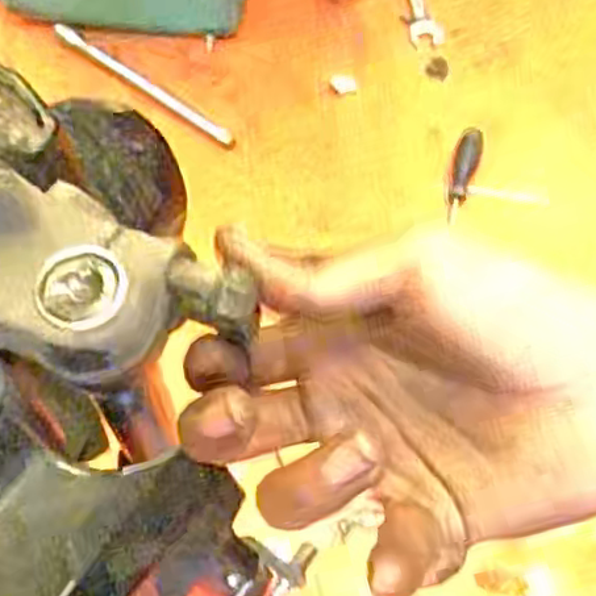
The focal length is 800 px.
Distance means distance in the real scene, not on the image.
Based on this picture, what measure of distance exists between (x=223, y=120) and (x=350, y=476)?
0.70m

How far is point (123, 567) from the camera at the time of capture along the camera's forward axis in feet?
0.82

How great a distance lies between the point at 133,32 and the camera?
87.7 cm

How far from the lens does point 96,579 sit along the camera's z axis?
24.6 cm

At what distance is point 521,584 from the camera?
62.4 cm

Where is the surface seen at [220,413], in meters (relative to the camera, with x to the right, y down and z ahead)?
(-0.020, 0.029, 0.203)

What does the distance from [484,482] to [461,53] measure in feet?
2.40

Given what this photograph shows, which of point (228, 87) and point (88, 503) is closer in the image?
point (88, 503)

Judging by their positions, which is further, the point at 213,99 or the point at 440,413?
the point at 213,99

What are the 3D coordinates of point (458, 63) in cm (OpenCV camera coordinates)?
(17.2, -25.3, 86.6)

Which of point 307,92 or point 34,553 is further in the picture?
point 307,92

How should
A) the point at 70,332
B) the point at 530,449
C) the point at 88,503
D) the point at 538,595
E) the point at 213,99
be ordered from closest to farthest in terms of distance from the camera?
1. the point at 70,332
2. the point at 530,449
3. the point at 88,503
4. the point at 538,595
5. the point at 213,99

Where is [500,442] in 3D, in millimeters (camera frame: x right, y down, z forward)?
(55, 40, 225)

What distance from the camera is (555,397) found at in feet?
0.72

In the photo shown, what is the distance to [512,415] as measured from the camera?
0.22m

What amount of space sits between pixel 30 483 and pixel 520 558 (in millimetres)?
488

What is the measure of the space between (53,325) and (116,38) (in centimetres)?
75.4

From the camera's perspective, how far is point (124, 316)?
0.21 meters

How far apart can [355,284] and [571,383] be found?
62 mm

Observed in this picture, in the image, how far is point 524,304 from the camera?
0.22 metres

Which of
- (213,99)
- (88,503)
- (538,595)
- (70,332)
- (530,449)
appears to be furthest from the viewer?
(213,99)

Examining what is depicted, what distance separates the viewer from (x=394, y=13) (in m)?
0.91

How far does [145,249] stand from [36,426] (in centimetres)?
6.7
